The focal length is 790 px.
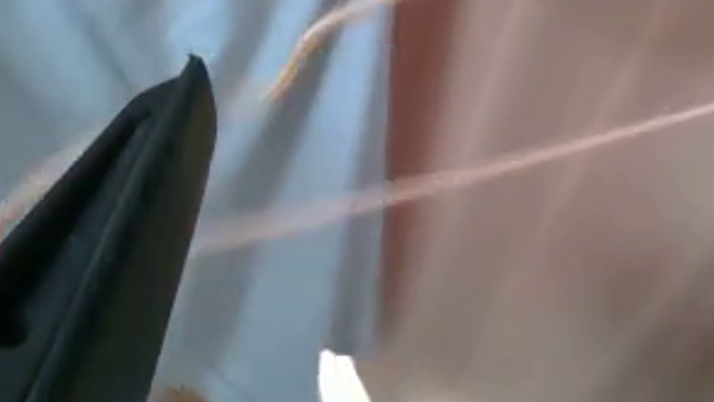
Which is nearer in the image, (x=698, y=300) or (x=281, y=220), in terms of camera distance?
(x=281, y=220)

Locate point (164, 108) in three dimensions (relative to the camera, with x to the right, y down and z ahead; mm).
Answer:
(-30, -15, 130)

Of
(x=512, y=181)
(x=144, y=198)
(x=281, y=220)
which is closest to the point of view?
(x=144, y=198)

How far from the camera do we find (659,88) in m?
0.668

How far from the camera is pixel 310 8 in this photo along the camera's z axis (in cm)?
45.5

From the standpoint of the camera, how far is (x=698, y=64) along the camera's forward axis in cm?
63.3

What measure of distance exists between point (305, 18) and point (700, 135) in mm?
411

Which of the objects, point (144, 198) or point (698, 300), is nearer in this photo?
point (144, 198)

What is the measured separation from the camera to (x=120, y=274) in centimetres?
10.7

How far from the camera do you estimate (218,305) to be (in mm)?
680

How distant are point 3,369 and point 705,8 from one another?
0.618m

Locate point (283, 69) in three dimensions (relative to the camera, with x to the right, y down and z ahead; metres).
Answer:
(-0.042, -0.080, 0.481)

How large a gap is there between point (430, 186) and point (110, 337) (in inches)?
30.50

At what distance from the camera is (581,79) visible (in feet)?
2.277

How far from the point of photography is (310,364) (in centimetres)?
77.3

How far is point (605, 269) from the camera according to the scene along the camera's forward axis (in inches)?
34.33

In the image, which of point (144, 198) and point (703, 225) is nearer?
point (144, 198)

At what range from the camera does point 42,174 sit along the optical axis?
45.0 centimetres

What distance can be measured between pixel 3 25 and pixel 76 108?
6.6 centimetres

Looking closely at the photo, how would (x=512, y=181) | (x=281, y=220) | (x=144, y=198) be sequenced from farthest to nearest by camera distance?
(x=512, y=181) > (x=281, y=220) > (x=144, y=198)

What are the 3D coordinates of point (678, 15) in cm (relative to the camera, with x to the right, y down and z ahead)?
(26.3, -15.0, 60.7)

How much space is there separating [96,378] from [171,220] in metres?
0.032

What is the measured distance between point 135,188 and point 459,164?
72.9 centimetres
